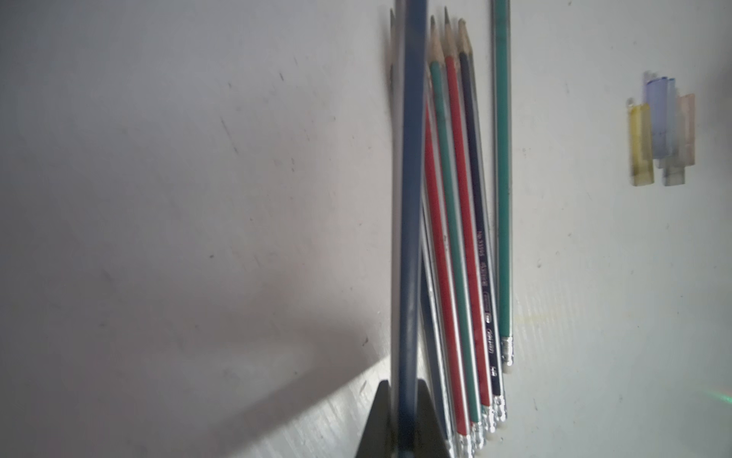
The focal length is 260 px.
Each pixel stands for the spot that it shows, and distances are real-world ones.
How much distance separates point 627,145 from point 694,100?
8.3cm

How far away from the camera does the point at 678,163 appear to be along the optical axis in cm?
19.5

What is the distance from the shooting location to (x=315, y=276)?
99 millimetres

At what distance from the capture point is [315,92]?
0.094 m

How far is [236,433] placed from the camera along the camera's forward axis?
9.2cm

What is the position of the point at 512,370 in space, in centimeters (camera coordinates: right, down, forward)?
(7.0, 6.5, 14.5)

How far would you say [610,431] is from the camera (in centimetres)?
19.7

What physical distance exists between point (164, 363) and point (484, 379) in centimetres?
13.7

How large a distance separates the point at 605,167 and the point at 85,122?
0.245 meters

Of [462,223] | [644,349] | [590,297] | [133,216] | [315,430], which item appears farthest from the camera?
[644,349]

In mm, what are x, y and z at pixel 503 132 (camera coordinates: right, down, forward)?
(57, -53, 128)

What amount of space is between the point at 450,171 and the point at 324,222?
0.201 feet

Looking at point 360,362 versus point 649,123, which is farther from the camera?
point 649,123

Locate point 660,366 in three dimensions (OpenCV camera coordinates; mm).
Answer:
(235, 97, 221)

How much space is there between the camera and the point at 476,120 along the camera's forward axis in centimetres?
12.1

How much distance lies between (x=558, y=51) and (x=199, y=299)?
0.204 metres

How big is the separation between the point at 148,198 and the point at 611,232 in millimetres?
245

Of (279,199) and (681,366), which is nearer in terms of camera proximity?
(279,199)

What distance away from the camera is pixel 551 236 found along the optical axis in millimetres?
152

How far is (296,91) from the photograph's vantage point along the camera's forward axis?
0.091 m

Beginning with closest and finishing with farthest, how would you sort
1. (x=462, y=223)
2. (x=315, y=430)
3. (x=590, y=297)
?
(x=315, y=430) < (x=462, y=223) < (x=590, y=297)

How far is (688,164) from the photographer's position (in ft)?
0.654

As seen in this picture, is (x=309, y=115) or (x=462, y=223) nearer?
(x=309, y=115)
